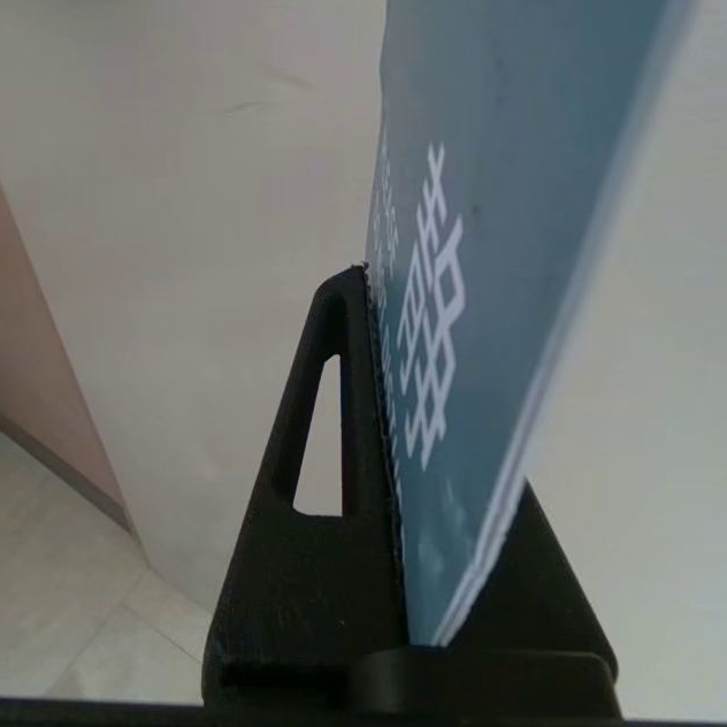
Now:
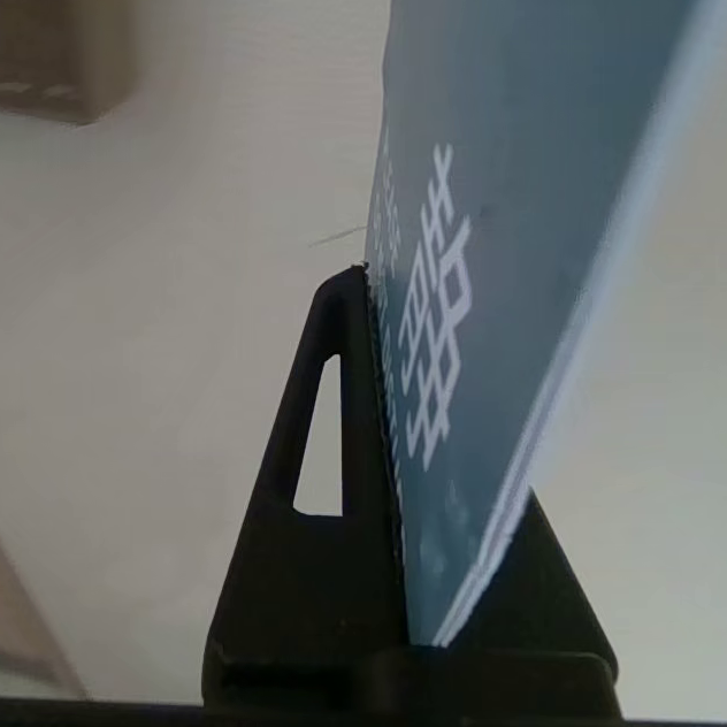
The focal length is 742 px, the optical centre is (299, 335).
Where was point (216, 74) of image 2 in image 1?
out of view
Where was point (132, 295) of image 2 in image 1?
[124, 156]
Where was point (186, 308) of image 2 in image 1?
[157, 177]
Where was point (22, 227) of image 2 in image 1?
[59, 85]
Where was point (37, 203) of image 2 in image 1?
[65, 67]
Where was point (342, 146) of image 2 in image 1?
[228, 55]
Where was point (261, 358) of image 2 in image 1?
[207, 234]
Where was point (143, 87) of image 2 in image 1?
out of view
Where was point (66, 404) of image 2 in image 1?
[98, 247]
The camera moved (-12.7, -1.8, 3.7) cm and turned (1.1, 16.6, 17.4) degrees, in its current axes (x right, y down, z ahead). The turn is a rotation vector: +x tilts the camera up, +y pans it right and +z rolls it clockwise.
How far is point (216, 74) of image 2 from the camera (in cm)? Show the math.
Match in image 1: out of view, so can't triangulate
Depth ≈ 17.8 cm
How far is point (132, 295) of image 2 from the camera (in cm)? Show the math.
Match in image 1: (124, 156)
Lens distortion: small
With the camera's turn undone = (124, 156) rotated by (-1.1, -16.6, -17.4) degrees = (-175, 252)
Parallax in x = -175 - 132 = -307 px
Pixels from centre = -175 - 299 = -474 px
Depth = (focal length · move right - pixels from centre · move ahead) / parallax = (742 · (-12.7) - (-474) · 3.7) / (-307) = (-9423.4 - (-1753.8)) / (-307) = -7669.6 / (-307) = 25.0 cm
